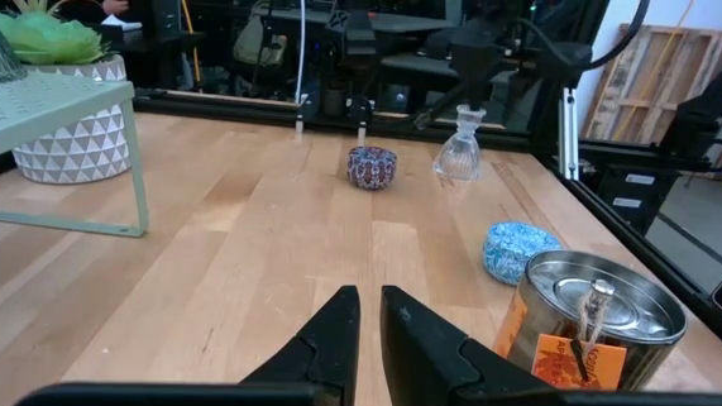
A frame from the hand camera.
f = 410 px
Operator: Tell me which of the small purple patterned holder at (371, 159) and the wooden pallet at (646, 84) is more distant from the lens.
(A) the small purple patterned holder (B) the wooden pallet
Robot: B
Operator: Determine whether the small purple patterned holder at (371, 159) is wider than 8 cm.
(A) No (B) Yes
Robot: A
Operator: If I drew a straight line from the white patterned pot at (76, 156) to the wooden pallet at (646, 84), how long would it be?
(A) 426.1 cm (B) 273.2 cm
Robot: A
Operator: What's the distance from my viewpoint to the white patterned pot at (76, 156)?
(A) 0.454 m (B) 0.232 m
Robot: A
